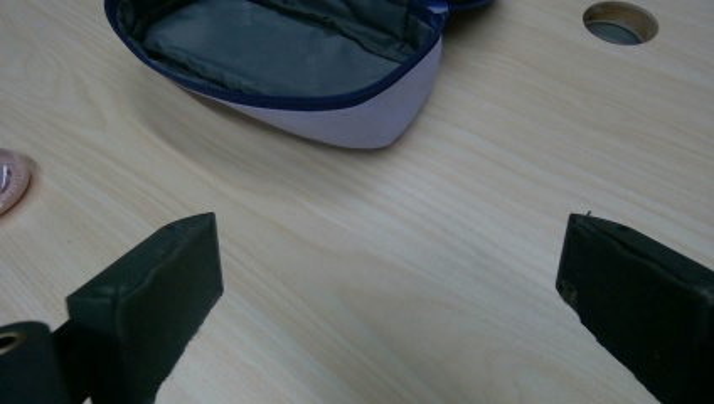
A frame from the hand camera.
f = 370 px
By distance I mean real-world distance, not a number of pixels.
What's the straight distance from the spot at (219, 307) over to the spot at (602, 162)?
It comes to 23 centimetres.
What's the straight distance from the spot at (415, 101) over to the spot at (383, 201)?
It comes to 6 centimetres.
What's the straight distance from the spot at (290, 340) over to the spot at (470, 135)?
It comes to 16 centimetres.
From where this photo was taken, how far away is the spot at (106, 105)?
Around 26 centimetres.
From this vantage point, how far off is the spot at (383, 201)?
About 21 centimetres from the camera.
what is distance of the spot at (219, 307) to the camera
19 centimetres or so.
